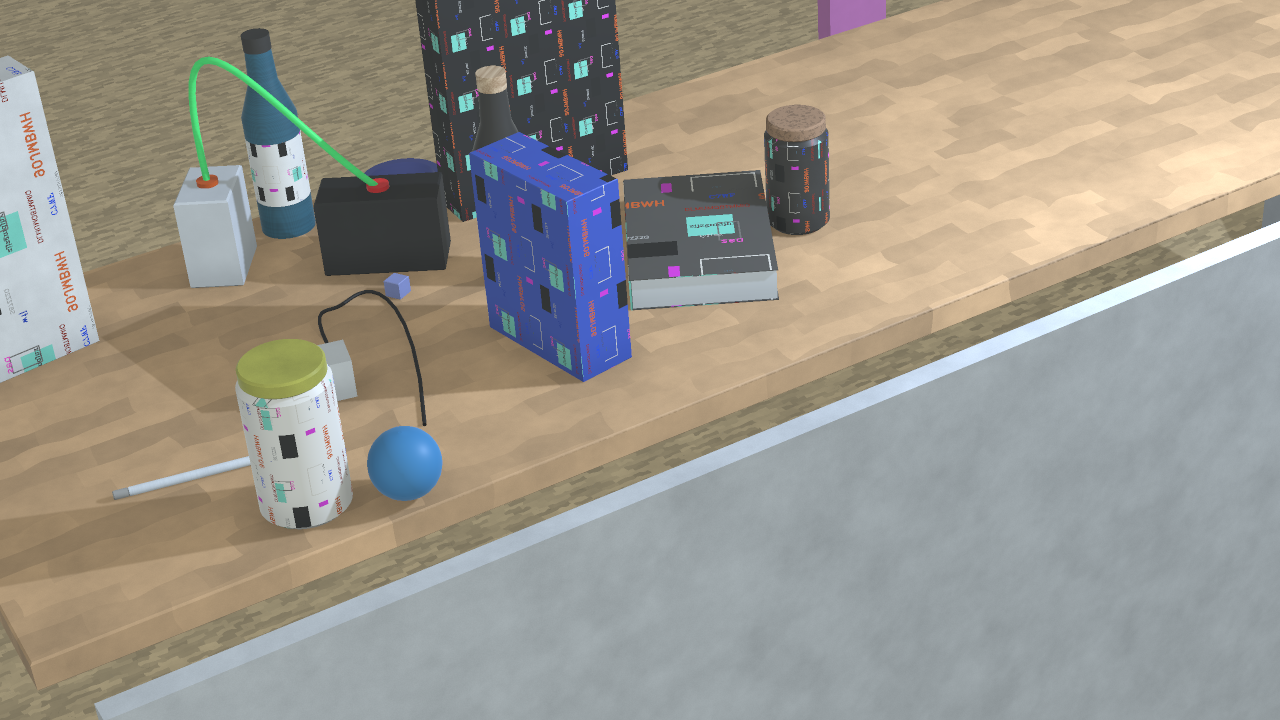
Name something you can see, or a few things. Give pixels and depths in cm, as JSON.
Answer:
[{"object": "box", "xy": [552, 254], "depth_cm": 191.4}, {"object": "pen", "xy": [181, 478], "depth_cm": 186.0}]

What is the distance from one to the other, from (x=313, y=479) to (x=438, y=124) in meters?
0.590

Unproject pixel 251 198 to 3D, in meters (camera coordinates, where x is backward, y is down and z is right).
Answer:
(-3.829, -0.304, -0.731)

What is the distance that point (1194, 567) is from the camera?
185.4 centimetres

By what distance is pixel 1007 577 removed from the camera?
171.4 cm

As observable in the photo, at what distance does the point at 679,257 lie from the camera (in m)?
2.086

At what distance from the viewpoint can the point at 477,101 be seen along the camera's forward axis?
86.45 inches

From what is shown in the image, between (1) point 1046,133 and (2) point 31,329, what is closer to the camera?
(2) point 31,329

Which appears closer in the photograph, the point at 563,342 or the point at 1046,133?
the point at 563,342

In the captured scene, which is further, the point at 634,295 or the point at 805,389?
the point at 805,389

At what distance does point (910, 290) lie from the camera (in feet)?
6.795

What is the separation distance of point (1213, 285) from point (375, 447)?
72.9 cm

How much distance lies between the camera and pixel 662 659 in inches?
60.44

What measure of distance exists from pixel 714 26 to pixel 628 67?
0.262m

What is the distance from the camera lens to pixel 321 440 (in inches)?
68.90

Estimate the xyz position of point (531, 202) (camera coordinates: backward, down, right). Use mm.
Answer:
(-1905, -147, -102)

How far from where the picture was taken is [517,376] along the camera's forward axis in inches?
78.00

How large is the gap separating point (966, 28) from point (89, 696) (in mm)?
1429
